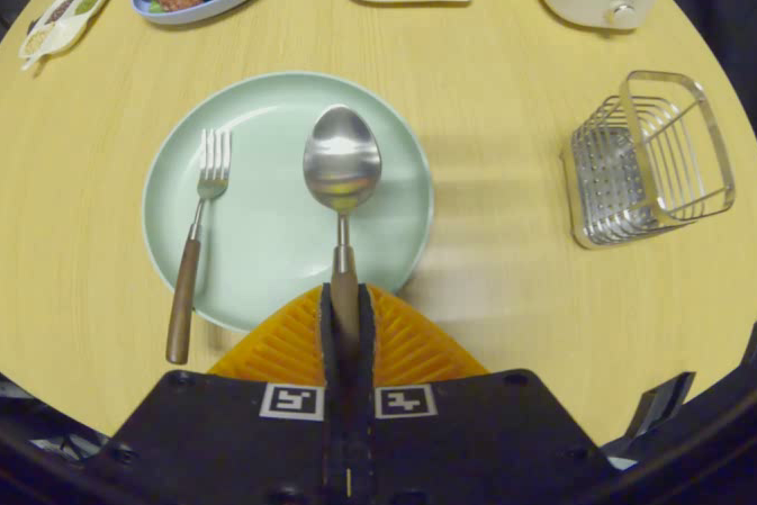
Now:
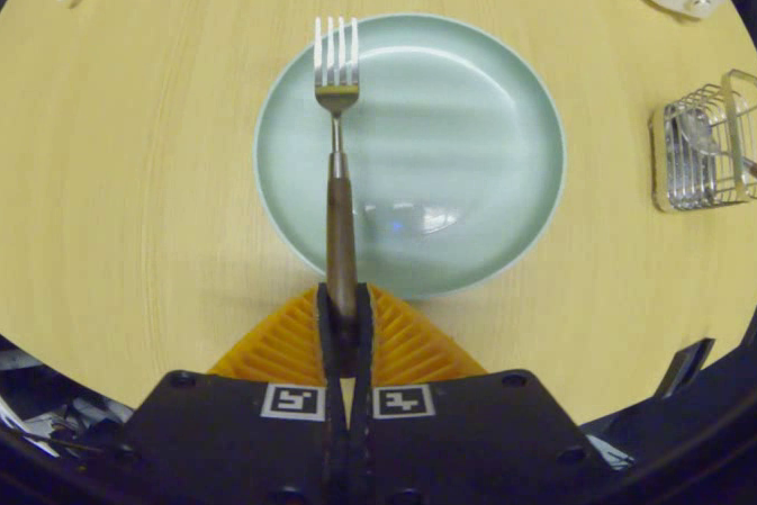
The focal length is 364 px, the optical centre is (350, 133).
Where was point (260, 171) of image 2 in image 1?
[149, 221]
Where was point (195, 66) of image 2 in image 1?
[118, 132]
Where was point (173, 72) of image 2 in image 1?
[103, 137]
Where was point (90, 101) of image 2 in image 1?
[44, 160]
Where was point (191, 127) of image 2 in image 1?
[112, 184]
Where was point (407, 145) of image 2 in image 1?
[278, 199]
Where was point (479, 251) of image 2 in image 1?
hidden
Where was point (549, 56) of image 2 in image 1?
[437, 99]
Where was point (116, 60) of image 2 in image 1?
[64, 125]
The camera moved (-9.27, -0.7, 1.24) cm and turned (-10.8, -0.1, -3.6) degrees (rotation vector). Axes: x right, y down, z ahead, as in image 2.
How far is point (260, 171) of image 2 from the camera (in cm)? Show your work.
Same point in image 1: (149, 221)
Lens distortion: too large to triangulate
Depth ≈ 22.6 cm
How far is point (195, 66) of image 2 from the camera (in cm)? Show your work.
Same point in image 1: (118, 132)
Lens distortion: too large to triangulate
Depth ≈ 28.8 cm
